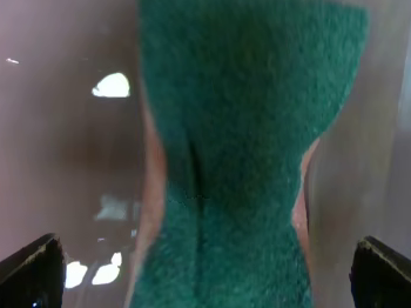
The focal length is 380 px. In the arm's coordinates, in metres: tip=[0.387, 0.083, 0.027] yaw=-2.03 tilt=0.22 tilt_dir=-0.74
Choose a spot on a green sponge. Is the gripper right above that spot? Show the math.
Green sponge: pixel (245, 106)
Where the gripper would land: (206, 255)
Error right in the image: about 0.009 m
Error up in the image: about 0.038 m
Image right, in the arm's axes = (cos(yaw), sin(yaw)) = (cos(-2.03), sin(-2.03)) = (-0.443, -0.896)
Image up, in the arm's axes = (-sin(yaw), cos(yaw)) = (0.896, -0.443)
Move = error right * image right + error up * image up = 0.009 * (-0.443, -0.896) + 0.038 * (0.896, -0.443) = (0.030, -0.025) m
New position = tip + move = (0.387, 0.083) + (0.030, -0.025) = (0.417, 0.058) m
Distance to move = sqrt(0.030^2 + (-0.025)^2) = 0.039 m
Lined up (within 0.02 m)? 0.039 >= 0.02, so no
